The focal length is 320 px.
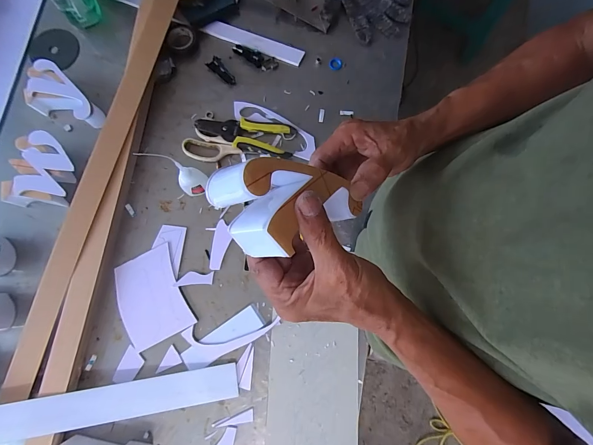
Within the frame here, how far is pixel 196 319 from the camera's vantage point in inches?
19.92

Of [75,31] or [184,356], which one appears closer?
[184,356]

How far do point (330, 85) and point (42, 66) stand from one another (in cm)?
49.8

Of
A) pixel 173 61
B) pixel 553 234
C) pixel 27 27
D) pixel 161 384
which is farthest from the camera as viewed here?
pixel 27 27

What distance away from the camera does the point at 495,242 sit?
27.2cm

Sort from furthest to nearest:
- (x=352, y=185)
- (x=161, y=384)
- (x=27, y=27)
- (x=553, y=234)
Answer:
1. (x=27, y=27)
2. (x=161, y=384)
3. (x=352, y=185)
4. (x=553, y=234)

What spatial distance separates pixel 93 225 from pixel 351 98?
1.643 ft

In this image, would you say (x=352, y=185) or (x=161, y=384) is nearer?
(x=352, y=185)

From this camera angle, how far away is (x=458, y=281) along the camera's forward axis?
0.282 metres

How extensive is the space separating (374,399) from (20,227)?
1.200 metres

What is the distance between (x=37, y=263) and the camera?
55.1cm

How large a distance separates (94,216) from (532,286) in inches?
23.07

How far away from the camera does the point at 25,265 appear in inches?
21.46

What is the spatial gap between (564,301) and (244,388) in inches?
16.88

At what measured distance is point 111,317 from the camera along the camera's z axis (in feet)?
1.677

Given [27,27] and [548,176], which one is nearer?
[548,176]

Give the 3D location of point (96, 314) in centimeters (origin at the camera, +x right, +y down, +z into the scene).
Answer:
(-32.1, 14.8, 50.9)

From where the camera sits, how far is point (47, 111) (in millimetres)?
562

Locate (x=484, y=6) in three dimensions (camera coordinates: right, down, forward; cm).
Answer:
(87.8, -100.6, 147.8)

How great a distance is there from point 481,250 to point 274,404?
379mm

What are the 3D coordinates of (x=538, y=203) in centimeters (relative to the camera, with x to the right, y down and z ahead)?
(18.8, -1.5, 24.6)

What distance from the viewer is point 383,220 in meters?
0.376

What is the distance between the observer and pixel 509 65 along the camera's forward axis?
13.88 inches
